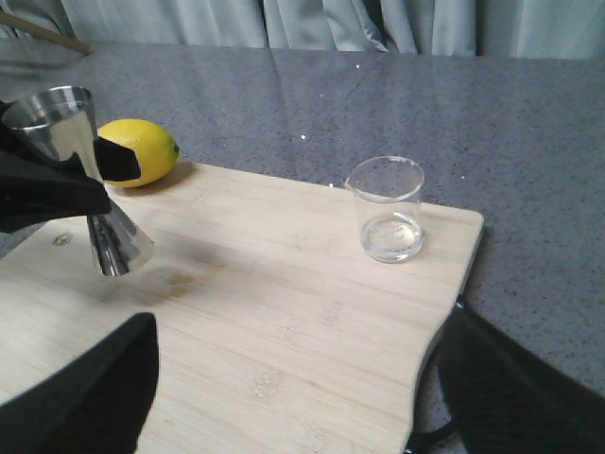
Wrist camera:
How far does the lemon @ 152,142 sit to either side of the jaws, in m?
0.136 left
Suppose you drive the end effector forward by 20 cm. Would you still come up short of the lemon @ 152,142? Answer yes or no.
yes
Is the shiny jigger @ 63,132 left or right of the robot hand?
left
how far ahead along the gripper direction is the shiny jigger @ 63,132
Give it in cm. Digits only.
14.4
